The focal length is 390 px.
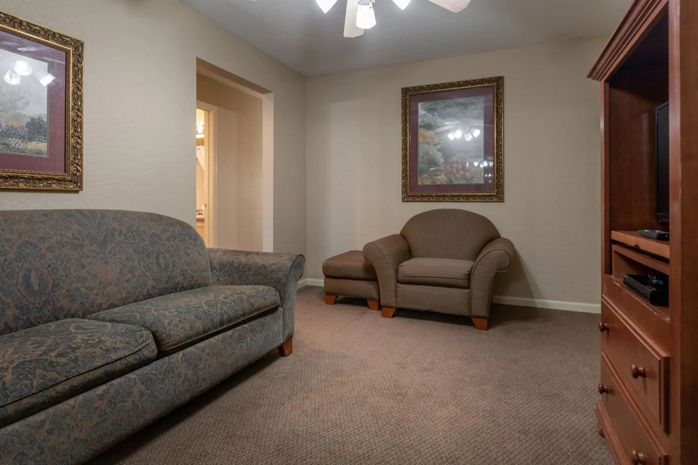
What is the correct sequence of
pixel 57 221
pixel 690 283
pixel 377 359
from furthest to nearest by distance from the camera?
pixel 377 359 → pixel 57 221 → pixel 690 283

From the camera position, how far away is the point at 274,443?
4.91 feet

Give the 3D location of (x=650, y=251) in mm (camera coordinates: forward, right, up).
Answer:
(1121, 862, -55)

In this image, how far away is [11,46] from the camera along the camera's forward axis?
1.91m

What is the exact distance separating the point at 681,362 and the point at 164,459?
1.60 m

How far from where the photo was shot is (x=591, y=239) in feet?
11.3

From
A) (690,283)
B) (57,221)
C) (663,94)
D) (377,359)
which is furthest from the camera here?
(377,359)

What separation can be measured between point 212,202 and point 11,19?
9.96ft

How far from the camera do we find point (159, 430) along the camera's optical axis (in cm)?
159

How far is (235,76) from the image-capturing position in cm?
345

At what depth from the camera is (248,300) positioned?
202 centimetres

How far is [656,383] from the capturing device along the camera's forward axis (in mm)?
1015

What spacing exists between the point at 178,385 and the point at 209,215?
3.60 m

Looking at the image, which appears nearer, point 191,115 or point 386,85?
point 191,115

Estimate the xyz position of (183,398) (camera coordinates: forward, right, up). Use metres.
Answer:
(1.64, -0.69, -0.69)

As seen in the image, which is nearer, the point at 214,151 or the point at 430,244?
the point at 430,244

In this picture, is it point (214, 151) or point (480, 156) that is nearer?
point (480, 156)

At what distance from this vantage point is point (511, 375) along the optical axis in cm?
212

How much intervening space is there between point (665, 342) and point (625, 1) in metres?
2.85

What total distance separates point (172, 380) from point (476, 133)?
3.31 m

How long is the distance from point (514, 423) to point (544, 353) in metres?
0.96

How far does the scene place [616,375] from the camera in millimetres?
1389

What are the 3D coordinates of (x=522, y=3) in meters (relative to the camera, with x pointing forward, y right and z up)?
(2.84, 1.26, 1.66)
